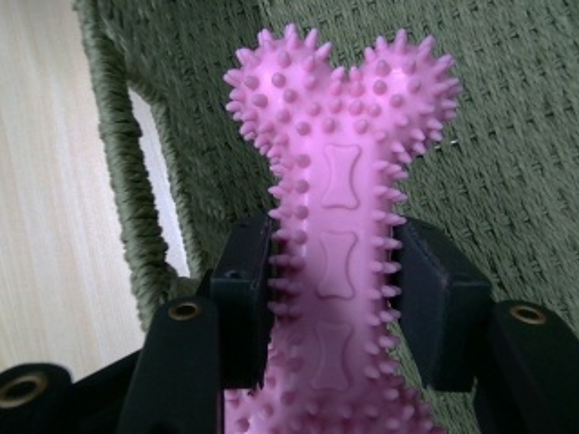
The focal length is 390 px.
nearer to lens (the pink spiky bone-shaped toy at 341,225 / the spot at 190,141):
pink spiky bone-shaped toy at 341,225
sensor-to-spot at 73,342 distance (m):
0.246
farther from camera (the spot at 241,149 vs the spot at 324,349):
spot at 241,149
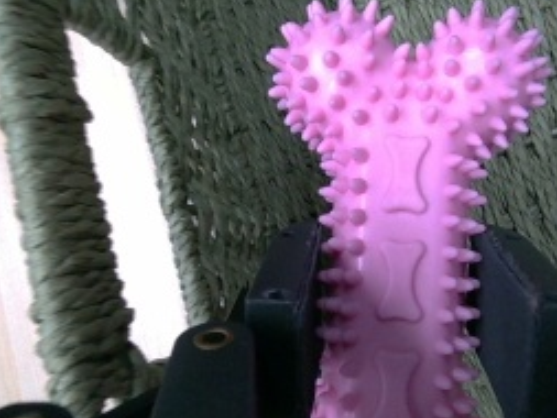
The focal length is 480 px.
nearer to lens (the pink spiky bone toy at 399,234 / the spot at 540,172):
pink spiky bone toy at 399,234
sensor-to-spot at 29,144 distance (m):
0.090
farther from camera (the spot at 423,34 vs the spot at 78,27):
spot at 423,34
